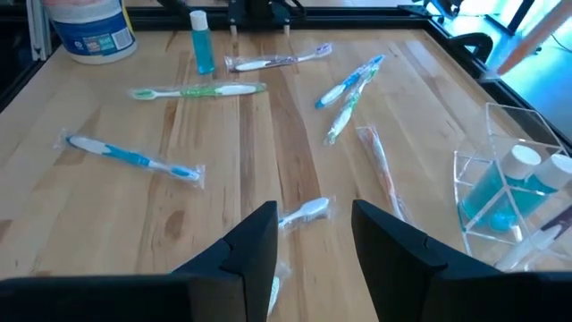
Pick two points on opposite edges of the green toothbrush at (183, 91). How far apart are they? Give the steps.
Physical span ≈ 19.5 cm
Endpoints: (131, 94), (265, 87)
Span in the image = √((265 − 131)² + (94 − 87)²) = 134 px
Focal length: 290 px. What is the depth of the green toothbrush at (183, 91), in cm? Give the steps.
Depth = focal length × physical span ÷ span in the image = 290 × 19.5 ÷ 134 = 42.2 cm
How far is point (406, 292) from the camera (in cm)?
6.6
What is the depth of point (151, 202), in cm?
29.9
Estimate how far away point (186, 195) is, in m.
0.31
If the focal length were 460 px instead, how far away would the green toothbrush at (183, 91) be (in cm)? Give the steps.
Depth = focal length × physical span ÷ span in the image = 460 × 19.5 ÷ 134 = 66.9 cm
